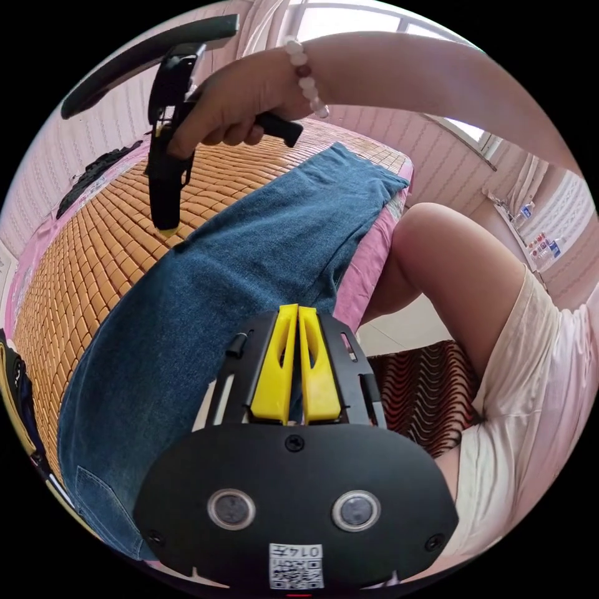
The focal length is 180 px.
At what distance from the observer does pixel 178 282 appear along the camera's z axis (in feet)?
0.590

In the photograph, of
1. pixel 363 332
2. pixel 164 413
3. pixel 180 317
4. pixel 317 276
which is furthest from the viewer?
pixel 363 332

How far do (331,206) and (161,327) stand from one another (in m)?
0.322

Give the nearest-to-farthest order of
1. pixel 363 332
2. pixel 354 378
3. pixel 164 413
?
pixel 354 378
pixel 164 413
pixel 363 332

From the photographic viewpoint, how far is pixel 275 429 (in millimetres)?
49

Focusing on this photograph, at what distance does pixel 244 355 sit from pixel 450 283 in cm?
35.3

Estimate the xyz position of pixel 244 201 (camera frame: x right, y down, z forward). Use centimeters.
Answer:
(-9.3, -17.1, 25.0)

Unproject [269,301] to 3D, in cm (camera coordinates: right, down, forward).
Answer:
(-3.5, -0.5, 19.4)

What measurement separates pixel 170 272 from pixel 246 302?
109 mm

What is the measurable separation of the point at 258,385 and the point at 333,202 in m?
0.337

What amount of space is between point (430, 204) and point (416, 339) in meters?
0.855

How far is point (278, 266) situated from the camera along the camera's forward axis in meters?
0.218

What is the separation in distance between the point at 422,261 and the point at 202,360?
15.88 inches

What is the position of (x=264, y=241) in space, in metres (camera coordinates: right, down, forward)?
(-0.049, -0.087, 0.228)

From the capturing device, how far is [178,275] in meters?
0.182

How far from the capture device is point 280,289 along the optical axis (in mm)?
206

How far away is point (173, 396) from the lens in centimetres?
13.3

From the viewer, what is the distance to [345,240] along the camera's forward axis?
25.8 centimetres

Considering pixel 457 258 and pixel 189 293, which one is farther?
pixel 457 258

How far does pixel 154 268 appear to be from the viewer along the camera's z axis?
179mm

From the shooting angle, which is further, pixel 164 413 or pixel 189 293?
pixel 189 293

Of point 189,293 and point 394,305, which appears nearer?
point 189,293

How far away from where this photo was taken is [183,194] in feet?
0.967
